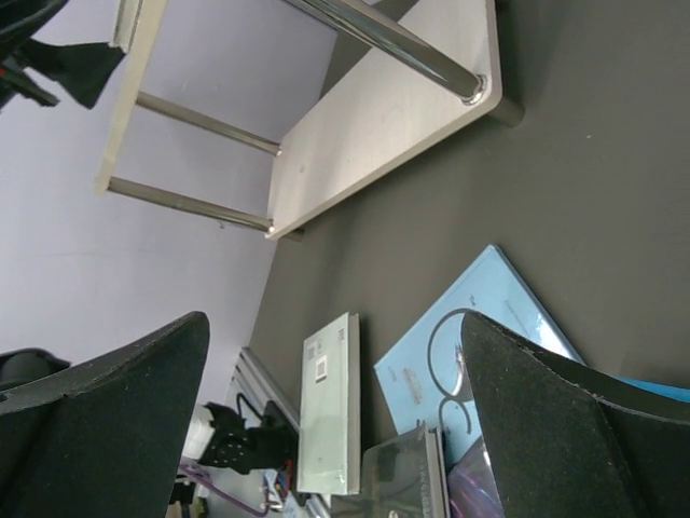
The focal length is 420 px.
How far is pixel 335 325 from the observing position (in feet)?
1.933

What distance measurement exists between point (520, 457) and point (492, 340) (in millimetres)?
31

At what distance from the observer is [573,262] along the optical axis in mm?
351

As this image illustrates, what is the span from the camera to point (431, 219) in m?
0.510

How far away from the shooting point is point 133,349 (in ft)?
0.342

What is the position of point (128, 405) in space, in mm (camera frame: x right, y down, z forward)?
(-47, 31, 92)

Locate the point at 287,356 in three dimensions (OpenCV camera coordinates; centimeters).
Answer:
(-10.3, 16.9, 75.9)

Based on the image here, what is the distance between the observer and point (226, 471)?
2.853 feet

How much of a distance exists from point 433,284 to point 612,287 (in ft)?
0.635

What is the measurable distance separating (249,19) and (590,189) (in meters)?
0.720

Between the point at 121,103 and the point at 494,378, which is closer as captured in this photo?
the point at 494,378

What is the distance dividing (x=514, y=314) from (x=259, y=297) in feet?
2.143

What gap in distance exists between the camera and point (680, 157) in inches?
11.85

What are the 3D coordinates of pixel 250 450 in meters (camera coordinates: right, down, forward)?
(-0.138, 0.275, 0.615)

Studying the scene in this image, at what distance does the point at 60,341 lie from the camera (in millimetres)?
782

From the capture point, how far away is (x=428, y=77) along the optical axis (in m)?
0.384

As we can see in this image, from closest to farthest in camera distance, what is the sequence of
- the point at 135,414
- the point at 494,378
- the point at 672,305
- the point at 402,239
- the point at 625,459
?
the point at 625,459 → the point at 135,414 → the point at 494,378 → the point at 672,305 → the point at 402,239

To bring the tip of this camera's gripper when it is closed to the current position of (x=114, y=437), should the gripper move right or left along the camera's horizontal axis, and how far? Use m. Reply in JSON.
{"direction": "left", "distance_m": 0.044}

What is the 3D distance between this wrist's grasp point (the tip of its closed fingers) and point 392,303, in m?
0.396

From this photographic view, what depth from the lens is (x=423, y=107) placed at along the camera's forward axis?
466 mm

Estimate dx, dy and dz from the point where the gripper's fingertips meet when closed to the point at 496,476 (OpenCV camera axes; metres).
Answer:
(0.046, 0.040, -0.032)

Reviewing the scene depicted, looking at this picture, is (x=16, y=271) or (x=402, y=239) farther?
(x=16, y=271)

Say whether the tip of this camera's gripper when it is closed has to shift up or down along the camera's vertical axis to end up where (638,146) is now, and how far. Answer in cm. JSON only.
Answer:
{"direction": "up", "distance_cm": 11.1}

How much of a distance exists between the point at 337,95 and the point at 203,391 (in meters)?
0.687

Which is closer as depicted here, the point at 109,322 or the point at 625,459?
the point at 625,459

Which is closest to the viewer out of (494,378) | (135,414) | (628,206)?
(135,414)

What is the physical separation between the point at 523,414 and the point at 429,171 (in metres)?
0.464
